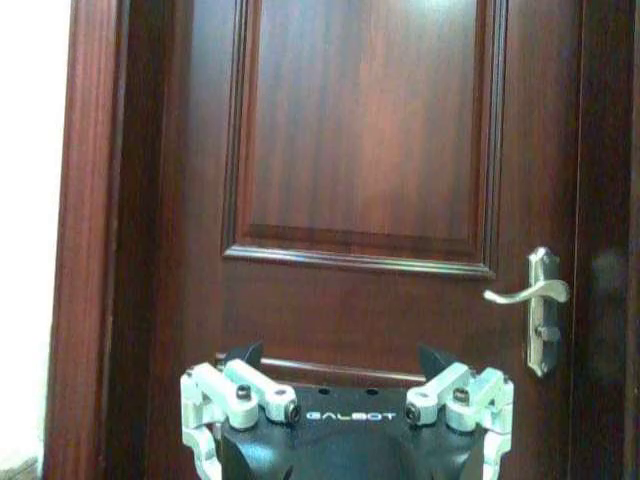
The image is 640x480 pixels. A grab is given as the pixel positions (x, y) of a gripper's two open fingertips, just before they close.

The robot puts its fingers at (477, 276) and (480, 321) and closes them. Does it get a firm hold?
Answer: No

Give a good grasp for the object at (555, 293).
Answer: [[518, 275], [519, 307]]

